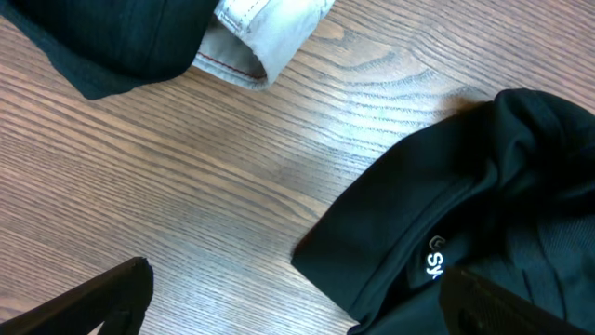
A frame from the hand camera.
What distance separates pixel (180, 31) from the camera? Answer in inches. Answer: Approx. 4.2 in.
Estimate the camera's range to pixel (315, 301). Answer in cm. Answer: Approx. 24.3 cm.
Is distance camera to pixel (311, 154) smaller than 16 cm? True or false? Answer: False.
